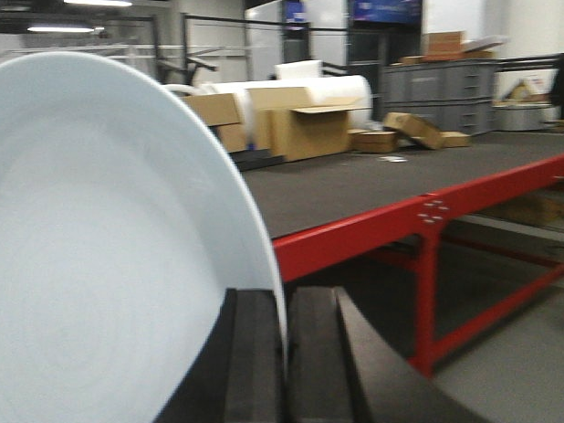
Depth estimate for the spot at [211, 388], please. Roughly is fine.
3 inches

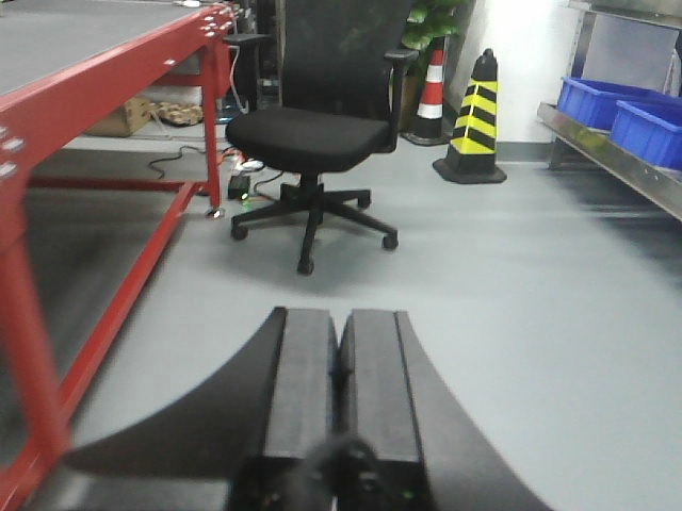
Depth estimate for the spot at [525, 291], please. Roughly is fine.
69 inches

